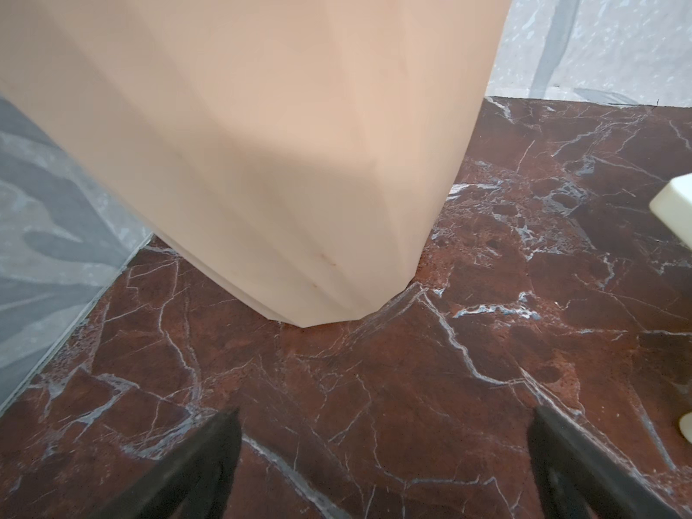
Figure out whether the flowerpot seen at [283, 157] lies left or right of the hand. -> left
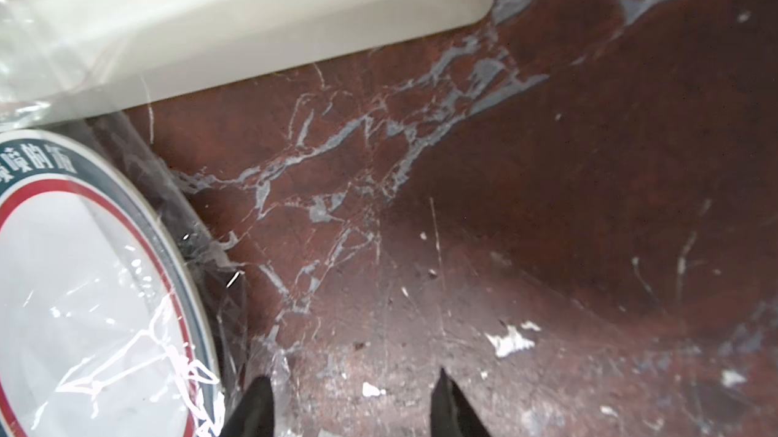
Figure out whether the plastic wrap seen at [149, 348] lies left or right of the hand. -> left
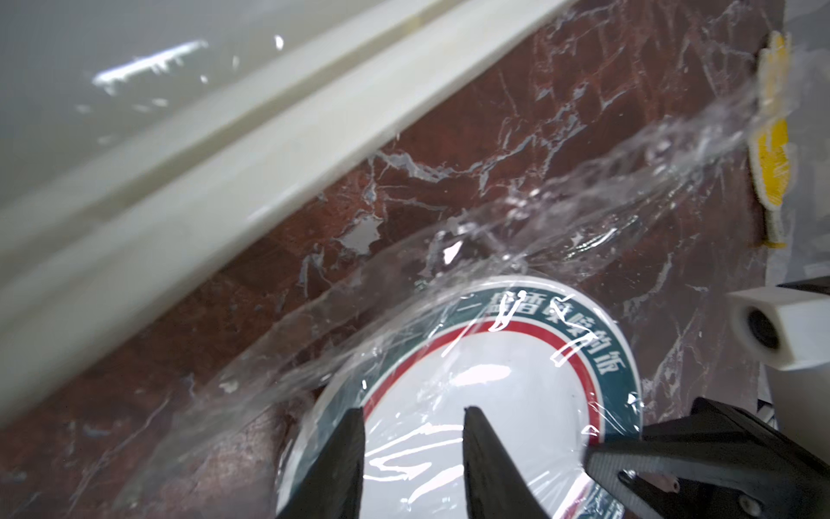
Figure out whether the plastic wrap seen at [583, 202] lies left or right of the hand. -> right
